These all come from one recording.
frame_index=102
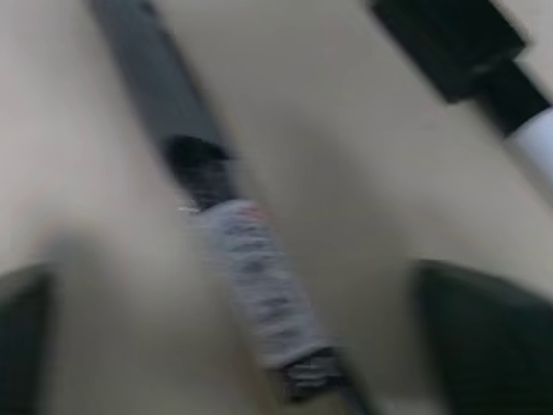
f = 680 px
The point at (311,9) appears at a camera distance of 130 millimetres.
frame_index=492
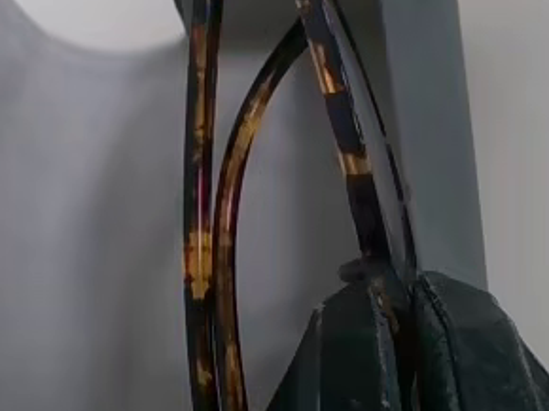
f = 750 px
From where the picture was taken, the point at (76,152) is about 172 millimetres away.
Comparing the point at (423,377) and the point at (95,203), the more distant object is the point at (95,203).
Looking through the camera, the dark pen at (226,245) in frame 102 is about 100 millimetres away.
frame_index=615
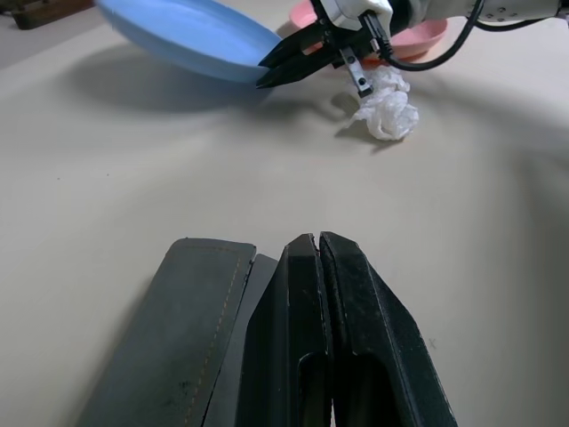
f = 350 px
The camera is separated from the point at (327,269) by 74 millimetres.
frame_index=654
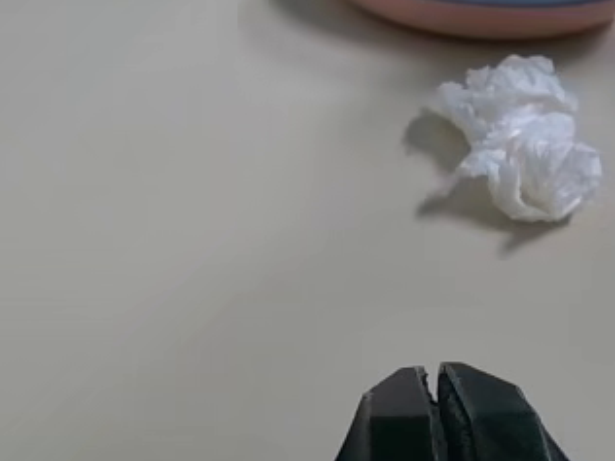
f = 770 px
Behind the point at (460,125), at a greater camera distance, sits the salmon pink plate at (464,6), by 71 millimetres.
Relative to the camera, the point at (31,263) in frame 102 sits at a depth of 104 millimetres.
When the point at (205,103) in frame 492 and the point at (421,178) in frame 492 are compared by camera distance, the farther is the point at (205,103) in frame 492.
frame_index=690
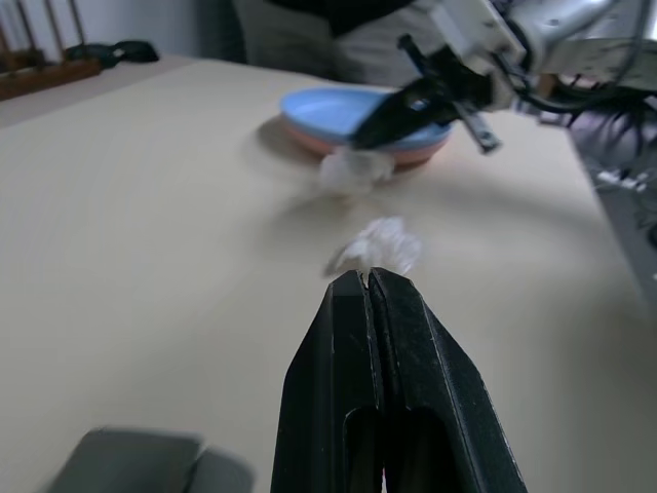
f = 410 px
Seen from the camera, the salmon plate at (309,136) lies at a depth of 389 millimetres.
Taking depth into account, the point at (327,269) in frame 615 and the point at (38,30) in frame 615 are 540 millimetres apart.
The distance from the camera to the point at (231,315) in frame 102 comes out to 106 millimetres.
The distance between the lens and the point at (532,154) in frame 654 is 263 millimetres.
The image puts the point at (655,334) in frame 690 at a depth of 243 millimetres.
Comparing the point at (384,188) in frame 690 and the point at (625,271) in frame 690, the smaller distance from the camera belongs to the point at (625,271) in frame 690.
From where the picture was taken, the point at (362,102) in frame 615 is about 272 millimetres away.
